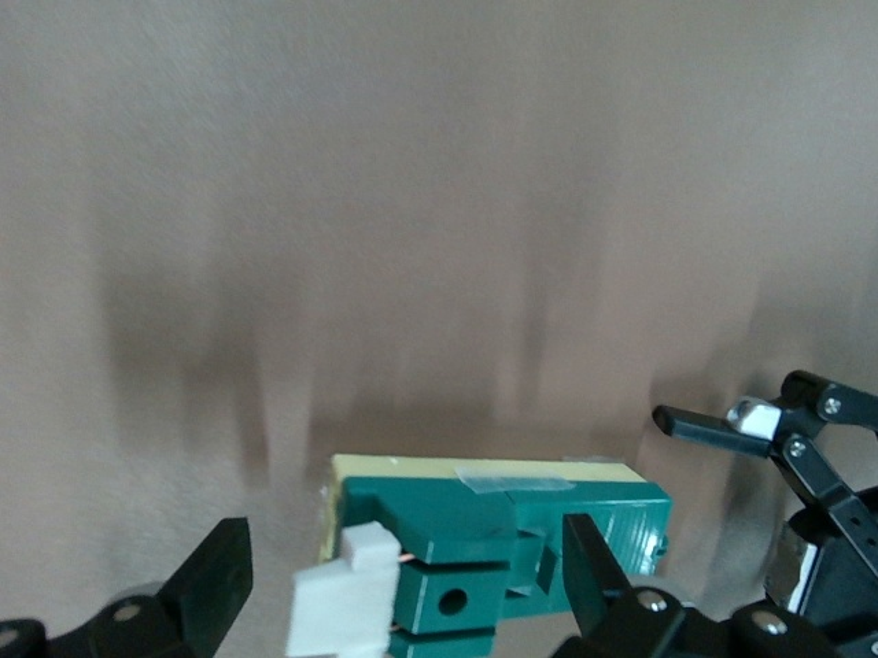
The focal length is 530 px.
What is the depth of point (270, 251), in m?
0.157
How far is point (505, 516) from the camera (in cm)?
15.9
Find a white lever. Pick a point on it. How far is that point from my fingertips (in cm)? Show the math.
Where the fingertips would meet: at (407, 524), depth ≈ 16.4 cm
White lever: at (345, 603), depth ≈ 13.3 cm
Ahead = object depth − fingertip depth = 13.3 − 16.4 = -3.1 cm
Right of the fingertips ≈ -1.4 cm
Down from the fingertips ≈ 0.9 cm
Total distance = √(ahead² + right² + down²) = √((-3.1)² + (-1.4)² + 0.9²) = 3.5 cm
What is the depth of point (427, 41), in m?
0.158
